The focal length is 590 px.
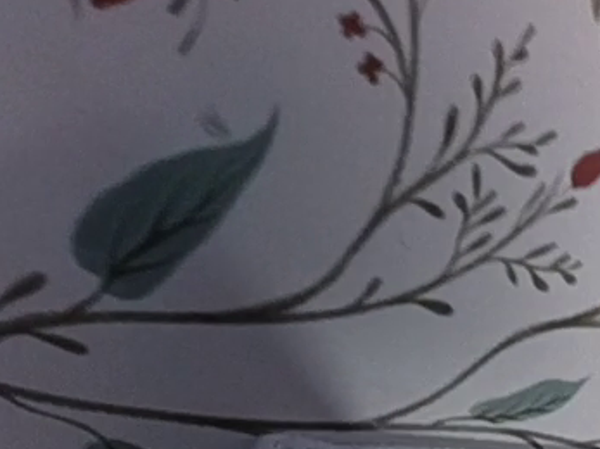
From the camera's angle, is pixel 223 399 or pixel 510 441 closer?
pixel 223 399

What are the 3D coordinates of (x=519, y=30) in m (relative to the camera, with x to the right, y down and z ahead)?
(0.036, -0.032, 0.089)

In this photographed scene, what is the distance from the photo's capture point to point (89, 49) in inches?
2.77

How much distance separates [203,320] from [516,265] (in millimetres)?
54

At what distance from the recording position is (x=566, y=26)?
0.091 m

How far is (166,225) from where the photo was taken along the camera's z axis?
0.078m

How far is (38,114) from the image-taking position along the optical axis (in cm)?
7.0

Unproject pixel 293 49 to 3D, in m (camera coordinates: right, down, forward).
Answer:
(-0.001, -0.024, 0.079)

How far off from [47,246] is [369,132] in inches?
1.88

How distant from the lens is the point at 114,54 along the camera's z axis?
7.2cm

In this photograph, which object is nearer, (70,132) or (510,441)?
(70,132)

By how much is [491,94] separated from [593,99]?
0.078 feet

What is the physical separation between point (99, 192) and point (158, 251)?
0.44 inches

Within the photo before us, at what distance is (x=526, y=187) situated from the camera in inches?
3.74

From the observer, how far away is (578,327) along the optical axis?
0.347 ft

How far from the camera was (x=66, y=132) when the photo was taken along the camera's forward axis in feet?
0.235

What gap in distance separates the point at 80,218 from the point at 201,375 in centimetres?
2.8

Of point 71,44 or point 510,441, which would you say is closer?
point 71,44

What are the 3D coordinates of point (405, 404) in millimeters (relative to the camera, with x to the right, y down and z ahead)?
(18, 31, 96)

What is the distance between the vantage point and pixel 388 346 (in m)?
0.092
